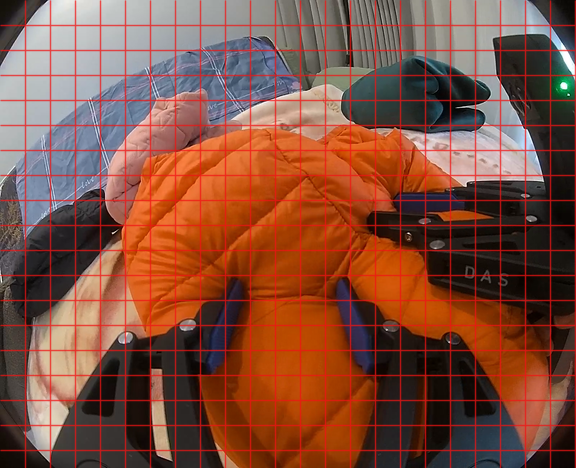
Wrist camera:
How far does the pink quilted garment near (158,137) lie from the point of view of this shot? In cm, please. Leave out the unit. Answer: 23.3
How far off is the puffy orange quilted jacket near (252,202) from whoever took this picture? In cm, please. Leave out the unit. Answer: 12.2
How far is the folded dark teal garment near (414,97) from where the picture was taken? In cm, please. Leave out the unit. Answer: 26.2
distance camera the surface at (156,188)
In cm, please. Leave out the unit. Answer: 13.9
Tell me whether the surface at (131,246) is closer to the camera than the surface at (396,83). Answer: Yes.
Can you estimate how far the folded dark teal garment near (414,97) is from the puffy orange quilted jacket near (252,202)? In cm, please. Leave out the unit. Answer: 32.3
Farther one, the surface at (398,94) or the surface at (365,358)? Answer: surface at (398,94)
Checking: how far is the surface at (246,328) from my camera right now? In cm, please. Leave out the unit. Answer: 10.3
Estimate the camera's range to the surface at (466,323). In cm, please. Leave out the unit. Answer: 7.2
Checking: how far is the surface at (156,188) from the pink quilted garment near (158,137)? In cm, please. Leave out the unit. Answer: 15.0
